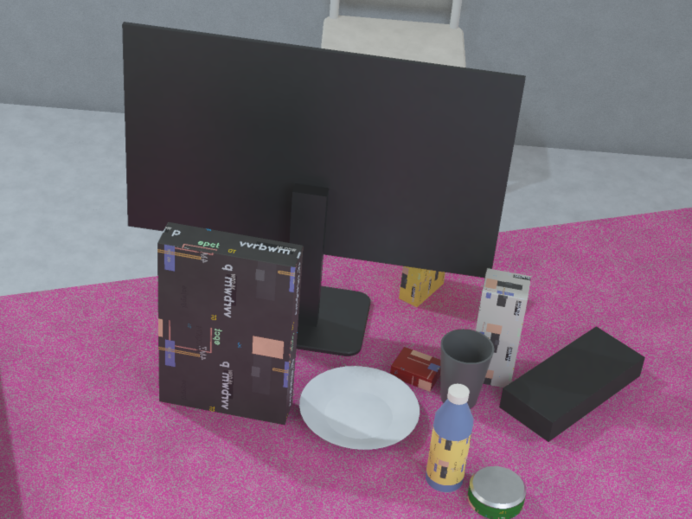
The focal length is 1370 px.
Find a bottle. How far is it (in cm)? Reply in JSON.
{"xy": [450, 441], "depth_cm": 199.9}
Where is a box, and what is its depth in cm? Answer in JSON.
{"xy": [502, 321], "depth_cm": 217.8}
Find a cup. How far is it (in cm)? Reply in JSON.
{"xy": [464, 362], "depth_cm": 222.6}
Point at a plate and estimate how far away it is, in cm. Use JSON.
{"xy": [359, 407], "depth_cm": 219.0}
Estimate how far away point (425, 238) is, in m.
2.223
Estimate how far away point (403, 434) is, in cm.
212.6
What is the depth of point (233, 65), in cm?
208.2
